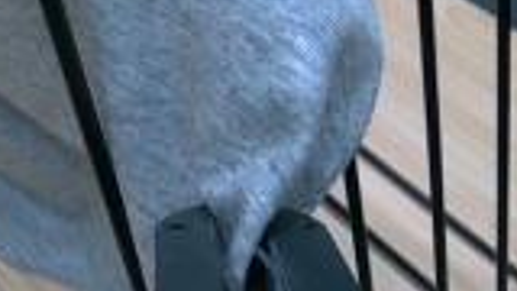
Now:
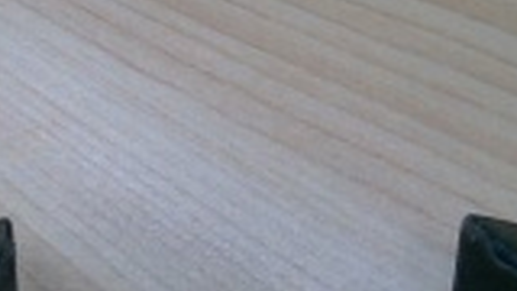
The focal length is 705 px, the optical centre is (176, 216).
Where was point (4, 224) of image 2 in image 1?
on the gripper
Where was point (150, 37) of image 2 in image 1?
out of view
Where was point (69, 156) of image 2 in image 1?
out of view
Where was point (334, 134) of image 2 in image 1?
out of view
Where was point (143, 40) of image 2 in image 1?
out of view
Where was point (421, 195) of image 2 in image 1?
out of view
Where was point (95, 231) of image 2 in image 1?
out of view
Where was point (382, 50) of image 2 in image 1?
out of view
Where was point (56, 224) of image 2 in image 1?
out of view
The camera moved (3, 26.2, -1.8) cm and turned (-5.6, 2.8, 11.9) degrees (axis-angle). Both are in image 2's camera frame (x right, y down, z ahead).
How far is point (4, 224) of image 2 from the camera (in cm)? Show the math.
Match in image 1: it moves with the camera, so can't triangulate
Depth ~ 9.0 cm
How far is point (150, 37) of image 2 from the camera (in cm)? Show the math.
Match in image 1: out of view, so can't triangulate
Depth ~ 13.8 cm
